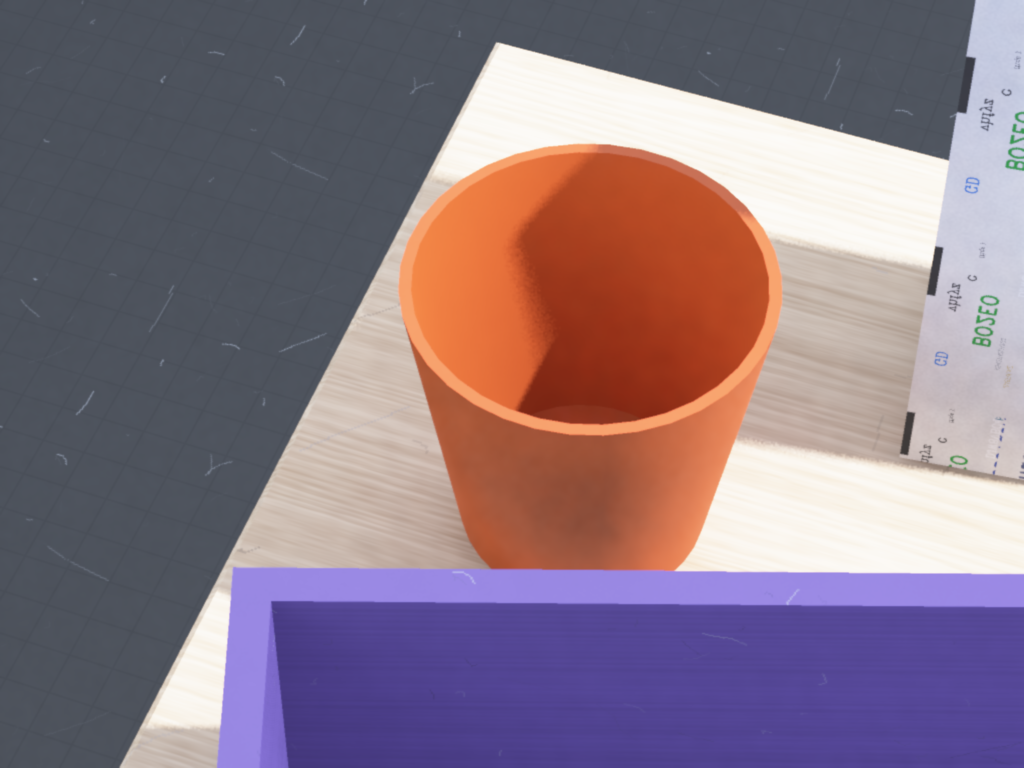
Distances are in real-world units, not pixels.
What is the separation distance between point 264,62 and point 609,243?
1.01 m

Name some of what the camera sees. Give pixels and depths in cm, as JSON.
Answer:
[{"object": "cup", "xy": [592, 339], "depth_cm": 78.6}]

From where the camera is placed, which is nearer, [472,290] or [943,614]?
[943,614]

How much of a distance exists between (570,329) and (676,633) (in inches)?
4.84

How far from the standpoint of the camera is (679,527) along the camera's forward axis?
74.8cm

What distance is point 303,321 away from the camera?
1630mm

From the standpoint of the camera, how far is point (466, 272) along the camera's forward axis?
75.3 centimetres

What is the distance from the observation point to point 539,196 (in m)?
0.75

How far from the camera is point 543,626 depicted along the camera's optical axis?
68.3cm

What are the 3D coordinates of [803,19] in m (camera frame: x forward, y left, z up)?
(1.773, -0.169, 0.212)

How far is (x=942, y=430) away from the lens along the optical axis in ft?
2.57

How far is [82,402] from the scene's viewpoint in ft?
5.23

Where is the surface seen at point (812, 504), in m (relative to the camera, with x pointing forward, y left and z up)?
(0.786, -0.077, -0.031)

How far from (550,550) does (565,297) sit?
70mm

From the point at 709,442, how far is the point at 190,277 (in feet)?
3.15

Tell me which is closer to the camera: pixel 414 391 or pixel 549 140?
pixel 414 391

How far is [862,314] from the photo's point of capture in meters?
0.83

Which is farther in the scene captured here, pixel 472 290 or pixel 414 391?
pixel 414 391
